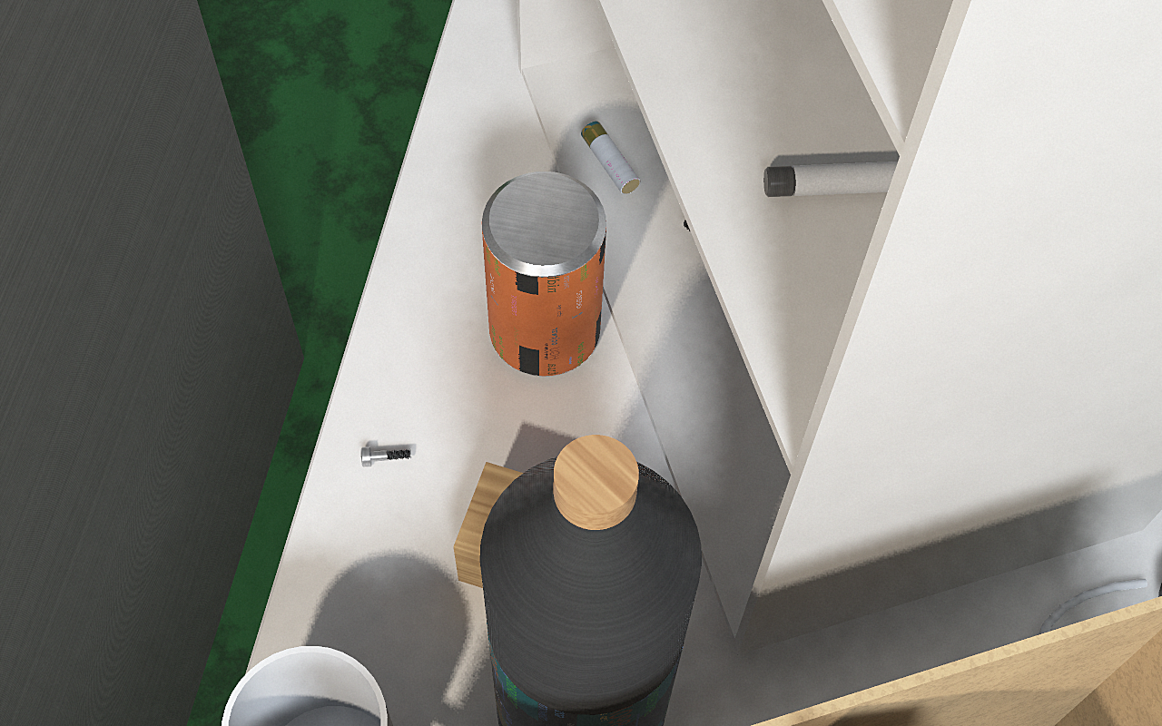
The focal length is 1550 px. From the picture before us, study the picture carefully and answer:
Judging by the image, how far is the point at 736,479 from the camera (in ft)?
2.877

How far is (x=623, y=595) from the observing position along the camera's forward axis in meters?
0.578

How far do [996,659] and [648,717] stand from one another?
0.171 metres

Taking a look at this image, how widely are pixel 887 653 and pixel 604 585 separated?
1.039ft

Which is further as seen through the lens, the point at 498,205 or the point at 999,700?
the point at 498,205

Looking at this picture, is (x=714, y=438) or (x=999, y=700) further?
(x=714, y=438)

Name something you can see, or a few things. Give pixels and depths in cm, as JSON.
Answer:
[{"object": "can", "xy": [544, 271], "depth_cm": 80.6}, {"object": "bolt", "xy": [382, 456], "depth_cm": 87.8}]

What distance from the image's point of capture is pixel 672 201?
3.160 ft

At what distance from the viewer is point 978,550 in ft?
2.635

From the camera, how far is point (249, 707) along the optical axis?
0.745m

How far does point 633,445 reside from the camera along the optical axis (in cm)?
89.3

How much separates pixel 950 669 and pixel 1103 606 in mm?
283

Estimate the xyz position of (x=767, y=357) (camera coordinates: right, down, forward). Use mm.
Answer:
(79, -2, 658)

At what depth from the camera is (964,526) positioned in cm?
75.8

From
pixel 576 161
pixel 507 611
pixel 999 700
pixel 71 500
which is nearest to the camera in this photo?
pixel 507 611

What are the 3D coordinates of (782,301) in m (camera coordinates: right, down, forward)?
(0.087, -0.026, 0.671)

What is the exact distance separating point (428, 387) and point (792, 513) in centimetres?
31.0

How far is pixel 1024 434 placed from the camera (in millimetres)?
664
